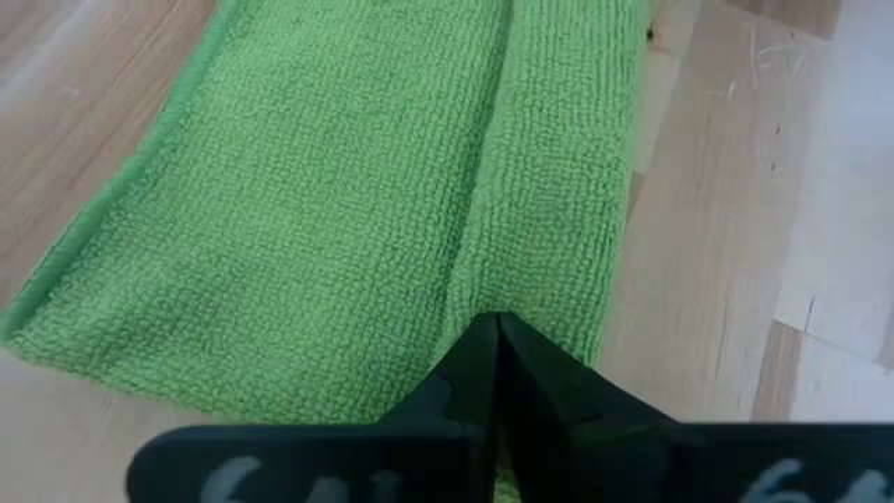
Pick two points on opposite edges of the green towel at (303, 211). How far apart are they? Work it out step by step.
Physical size: about 13.3 cm
Edge pixels: (81, 211), (623, 211)
Size in pixels = 623 - 81 = 542 px
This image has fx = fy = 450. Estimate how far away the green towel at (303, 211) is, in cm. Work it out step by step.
Distance = focal length * physical size / size in pixels = 450 * 13.3 / 542 = 11.0 cm
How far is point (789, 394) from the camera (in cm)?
11.2
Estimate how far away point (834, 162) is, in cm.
13.1
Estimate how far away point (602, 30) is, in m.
0.127
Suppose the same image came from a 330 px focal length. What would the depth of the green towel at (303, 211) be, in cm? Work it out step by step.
Distance = focal length * physical size / size in pixels = 330 * 13.3 / 542 = 8.1 cm
